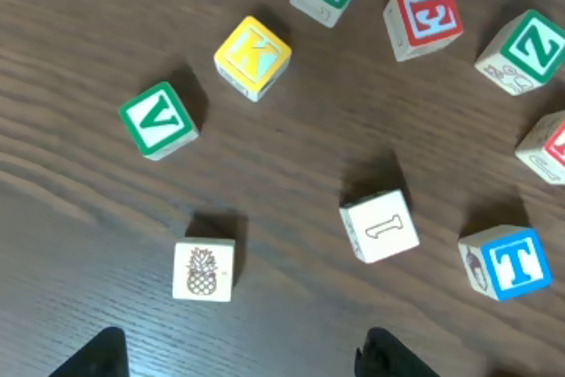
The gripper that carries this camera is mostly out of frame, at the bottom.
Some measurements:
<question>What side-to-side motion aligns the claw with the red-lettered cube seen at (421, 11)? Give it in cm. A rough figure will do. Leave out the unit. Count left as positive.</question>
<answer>-10</answer>
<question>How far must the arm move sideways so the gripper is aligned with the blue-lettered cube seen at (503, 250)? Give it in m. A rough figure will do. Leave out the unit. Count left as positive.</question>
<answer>-0.14</answer>
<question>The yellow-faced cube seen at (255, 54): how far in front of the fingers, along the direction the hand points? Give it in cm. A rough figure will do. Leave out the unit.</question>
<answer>20</answer>
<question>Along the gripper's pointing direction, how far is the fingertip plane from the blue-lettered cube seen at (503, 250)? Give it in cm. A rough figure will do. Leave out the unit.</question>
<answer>15</answer>
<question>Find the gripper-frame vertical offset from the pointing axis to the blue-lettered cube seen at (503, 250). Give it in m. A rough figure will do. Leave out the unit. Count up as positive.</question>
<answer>-0.08</answer>
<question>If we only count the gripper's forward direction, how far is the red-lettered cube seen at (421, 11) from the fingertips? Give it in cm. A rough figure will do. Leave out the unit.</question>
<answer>20</answer>
